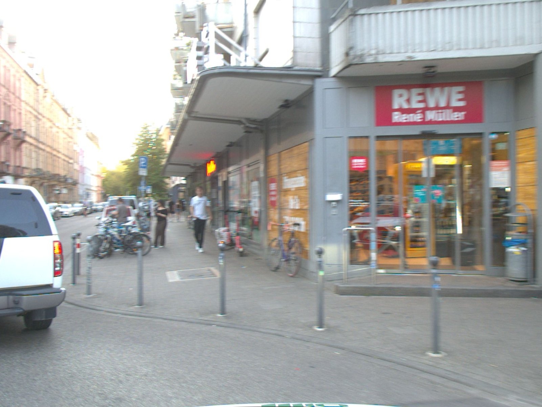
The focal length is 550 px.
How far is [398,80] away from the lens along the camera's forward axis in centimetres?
940

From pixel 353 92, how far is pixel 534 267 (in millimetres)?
3970

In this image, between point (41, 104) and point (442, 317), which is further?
point (41, 104)

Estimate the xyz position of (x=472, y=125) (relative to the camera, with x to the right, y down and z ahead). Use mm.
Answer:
(3373, -1245, 9141)

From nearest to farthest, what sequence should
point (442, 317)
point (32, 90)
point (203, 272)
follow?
1. point (442, 317)
2. point (203, 272)
3. point (32, 90)

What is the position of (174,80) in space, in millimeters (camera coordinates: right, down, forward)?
(-7407, -8997, 41916)

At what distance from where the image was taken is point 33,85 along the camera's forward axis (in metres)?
65.4

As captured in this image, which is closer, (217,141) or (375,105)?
(375,105)

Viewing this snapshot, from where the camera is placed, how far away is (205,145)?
68.8 feet

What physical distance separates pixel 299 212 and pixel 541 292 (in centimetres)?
463

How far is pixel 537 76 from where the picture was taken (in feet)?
27.6

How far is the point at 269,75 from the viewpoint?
9.59 m

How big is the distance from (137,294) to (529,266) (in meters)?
6.30

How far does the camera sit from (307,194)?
10.5 metres

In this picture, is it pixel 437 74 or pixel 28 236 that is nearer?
pixel 28 236

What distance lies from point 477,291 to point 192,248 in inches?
443

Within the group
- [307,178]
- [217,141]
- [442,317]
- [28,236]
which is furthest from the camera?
[217,141]

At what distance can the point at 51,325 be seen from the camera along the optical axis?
6.72m

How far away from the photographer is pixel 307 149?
1037 centimetres

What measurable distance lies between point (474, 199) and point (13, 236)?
27.1 ft

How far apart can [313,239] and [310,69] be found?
2885 mm

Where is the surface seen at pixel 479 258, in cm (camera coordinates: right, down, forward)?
(399, 101, 1046)

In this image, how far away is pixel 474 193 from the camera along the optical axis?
1055cm
